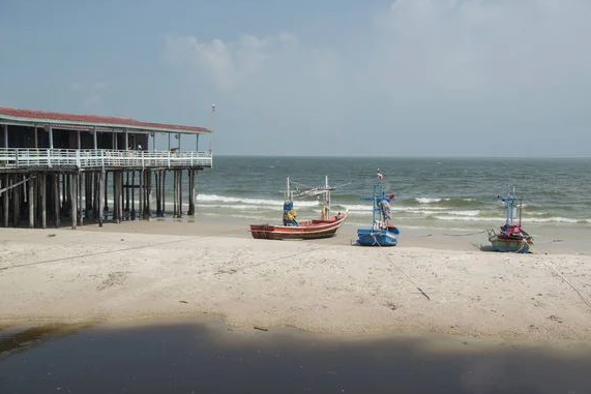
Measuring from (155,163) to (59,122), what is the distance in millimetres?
7213

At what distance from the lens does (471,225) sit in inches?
1312

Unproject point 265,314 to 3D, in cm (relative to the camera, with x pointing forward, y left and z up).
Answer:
(1284, 71, -278)

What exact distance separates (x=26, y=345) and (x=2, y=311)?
7.13 feet

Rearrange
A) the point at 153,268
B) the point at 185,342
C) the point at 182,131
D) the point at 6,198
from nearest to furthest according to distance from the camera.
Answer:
the point at 185,342, the point at 153,268, the point at 6,198, the point at 182,131

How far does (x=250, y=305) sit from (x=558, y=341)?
6.95 metres

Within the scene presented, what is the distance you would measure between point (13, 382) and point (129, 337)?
2546 mm

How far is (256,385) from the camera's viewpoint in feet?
30.9

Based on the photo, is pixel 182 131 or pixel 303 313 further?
pixel 182 131

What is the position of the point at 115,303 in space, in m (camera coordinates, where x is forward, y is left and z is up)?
(13.41, 4.42, -2.62)

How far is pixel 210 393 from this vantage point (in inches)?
361

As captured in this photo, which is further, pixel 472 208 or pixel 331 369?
pixel 472 208

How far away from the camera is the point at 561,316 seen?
505 inches

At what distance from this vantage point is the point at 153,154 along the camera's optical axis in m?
31.7

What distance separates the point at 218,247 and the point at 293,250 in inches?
109

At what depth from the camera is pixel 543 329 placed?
12.2 meters

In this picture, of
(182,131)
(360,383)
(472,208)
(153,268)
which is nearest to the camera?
(360,383)

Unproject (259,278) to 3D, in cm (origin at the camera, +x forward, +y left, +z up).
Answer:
(1553, 103, -233)

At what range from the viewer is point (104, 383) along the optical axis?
9.51m

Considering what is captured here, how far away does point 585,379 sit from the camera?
32.5 feet

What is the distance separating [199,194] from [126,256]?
38013 mm

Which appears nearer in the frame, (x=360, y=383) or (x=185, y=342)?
(x=360, y=383)

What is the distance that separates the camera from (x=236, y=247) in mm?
20327
